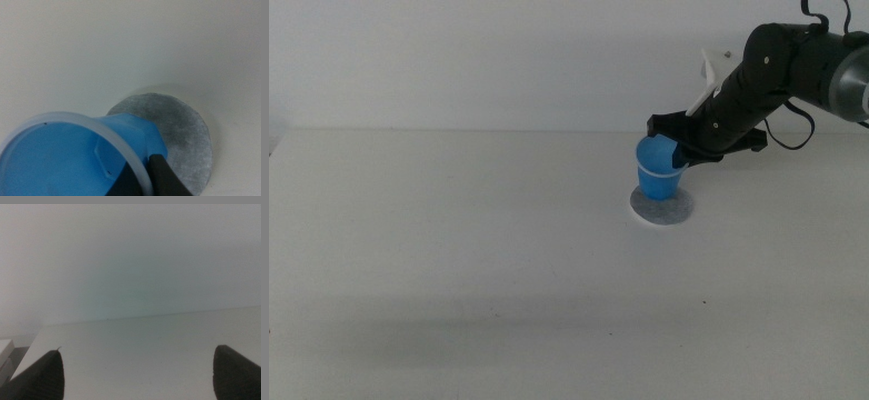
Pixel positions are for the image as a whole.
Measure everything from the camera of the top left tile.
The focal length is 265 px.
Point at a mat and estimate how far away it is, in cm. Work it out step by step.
Position in the image: (183, 129)
Endpoints: (132, 95), (211, 168)
Size in the image = sqrt((211 - 132)^2 + (168 - 95)^2) = 108 px
Physical size: about 7.7 cm
Distance from the camera = focal length * physical size / size in the image = 265 * 7.7 / 108 = 18.9 cm
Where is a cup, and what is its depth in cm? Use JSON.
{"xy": [60, 165], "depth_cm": 14.9}
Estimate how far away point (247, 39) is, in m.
0.191
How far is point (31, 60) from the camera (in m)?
0.236
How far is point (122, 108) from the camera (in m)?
0.206
